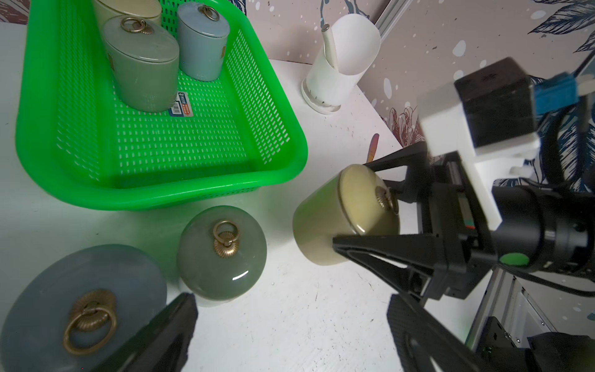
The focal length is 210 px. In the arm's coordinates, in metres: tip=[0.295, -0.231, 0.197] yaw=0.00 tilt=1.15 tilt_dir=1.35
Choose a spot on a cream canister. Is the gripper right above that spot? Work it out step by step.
Cream canister: pixel (325, 225)
Where the gripper would land: (219, 326)
Gap right in the picture ≈ 0.056 m
Gap up in the picture ≈ 0.066 m
Picture right, in the arm's axes = (cos(yaw), sin(yaw)) = (cos(0.00), sin(0.00)) = (1.000, 0.000)
Picture up, in the arm's axes = (-sin(yaw), cos(yaw)) = (0.000, 1.000)
Move = gap right × picture right + gap up × picture up = 0.056 × (1.000, 0.000) + 0.066 × (0.000, 1.000) = (0.056, 0.066) m
Target = tip + move = (0.295, -0.231) + (0.056, 0.066) = (0.351, -0.165) m
Distance to move = √(0.056² + 0.066²) = 0.087 m
Lined up (within 0.02 m)? 0.087 ≥ 0.02, so no
